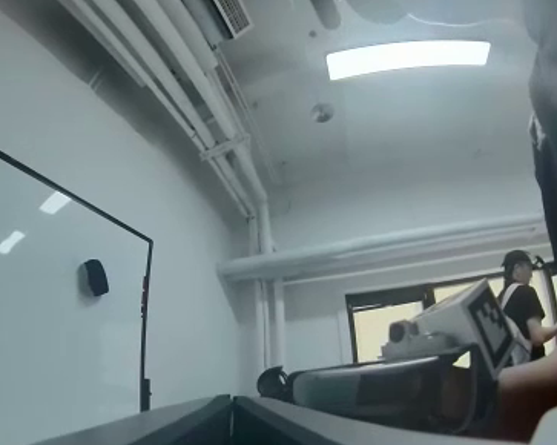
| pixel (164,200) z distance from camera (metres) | 1.60 |
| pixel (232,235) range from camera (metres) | 2.72 |
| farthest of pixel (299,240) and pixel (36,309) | pixel (299,240) |
